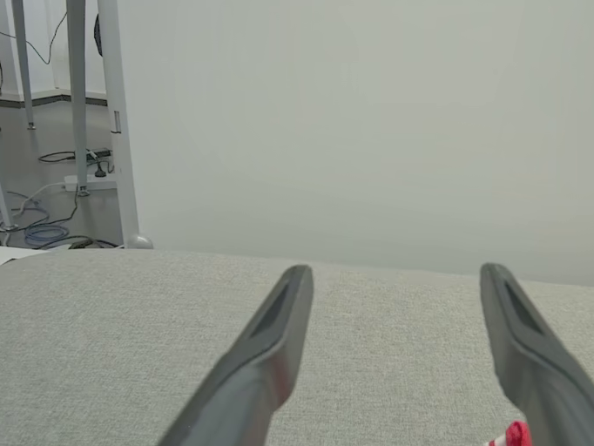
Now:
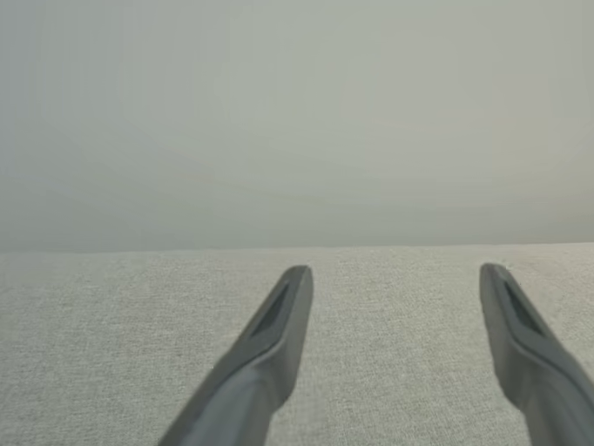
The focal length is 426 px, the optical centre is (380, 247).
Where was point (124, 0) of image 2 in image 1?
[311, 76]
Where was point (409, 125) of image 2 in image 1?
[521, 178]
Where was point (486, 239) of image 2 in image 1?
[585, 282]
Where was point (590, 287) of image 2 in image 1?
out of view
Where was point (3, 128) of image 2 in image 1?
[209, 163]
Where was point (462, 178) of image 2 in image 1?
[565, 226]
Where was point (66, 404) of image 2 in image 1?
hidden
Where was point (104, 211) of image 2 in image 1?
[268, 231]
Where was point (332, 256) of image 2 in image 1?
[455, 279]
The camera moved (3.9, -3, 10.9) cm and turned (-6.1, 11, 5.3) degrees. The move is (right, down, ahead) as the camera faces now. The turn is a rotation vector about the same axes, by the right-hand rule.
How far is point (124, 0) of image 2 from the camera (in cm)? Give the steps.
In image 1: (311, 76)
Lens distortion: too large to triangulate
Estimated depth ≈ 45.9 cm
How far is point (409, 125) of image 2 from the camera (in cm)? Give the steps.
In image 1: (521, 178)
Lens distortion: small
Corrected for the turn = (521, 178) rotated by (6.1, -11, -5.3) degrees = (428, 125)
Shift in x = 428 − 409 = 19 px
Pixels from centre = 428 − 380 = 48 px
Depth = (focal length × move right − pixels from centre × move ahead) ÷ shift = (426 × 3.9 − 48 × 10.9) ÷ 19 = (1661.4 − 523.2) ÷ 19 = 1138.2 ÷ 19 = 59.9 cm
